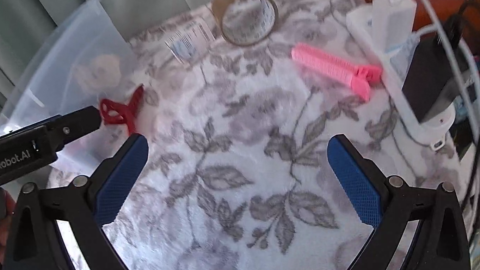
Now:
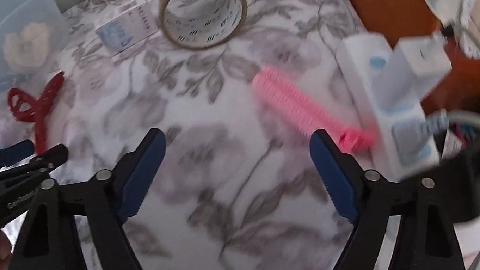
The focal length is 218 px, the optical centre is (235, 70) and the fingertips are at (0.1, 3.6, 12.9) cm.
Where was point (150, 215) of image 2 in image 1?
[235, 157]
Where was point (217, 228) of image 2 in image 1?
[285, 152]
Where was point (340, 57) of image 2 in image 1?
[349, 27]
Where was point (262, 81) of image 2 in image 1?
[297, 51]
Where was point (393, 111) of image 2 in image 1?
[388, 49]
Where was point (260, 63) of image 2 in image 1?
[295, 43]
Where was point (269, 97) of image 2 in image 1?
[305, 62]
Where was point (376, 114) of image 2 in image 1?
[378, 55]
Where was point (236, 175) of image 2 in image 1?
[292, 114]
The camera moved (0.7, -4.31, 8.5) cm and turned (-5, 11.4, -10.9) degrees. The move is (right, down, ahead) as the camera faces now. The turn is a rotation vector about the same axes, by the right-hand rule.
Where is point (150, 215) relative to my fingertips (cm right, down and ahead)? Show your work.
Match in image 1: (235, 157)
Lens distortion: too large to triangulate
Depth ≈ 12.6 cm
Right of the camera ≈ -6.3 cm
Down from the camera ≈ 10.7 cm
Offset = (right, down, depth) − fingertips = (-6.3, 10.7, 12.6) − (0.1, 3.6, 12.9) = (-6.4, 7.1, -0.3) cm
If I closed now, would that point be between the fingertips? no
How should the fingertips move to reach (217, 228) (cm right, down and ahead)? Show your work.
Match in image 1: (285, 152)
Lens distortion: too large to triangulate
Depth ≈ 12.0 cm
Right of the camera ≈ -1.2 cm
Down from the camera ≈ 10.8 cm
Offset = (right, down, depth) − fingertips = (-1.2, 10.8, 12.0) − (0.1, 3.6, 12.9) = (-1.3, 7.2, -0.9) cm
If I closed now, would that point be between the fingertips? no
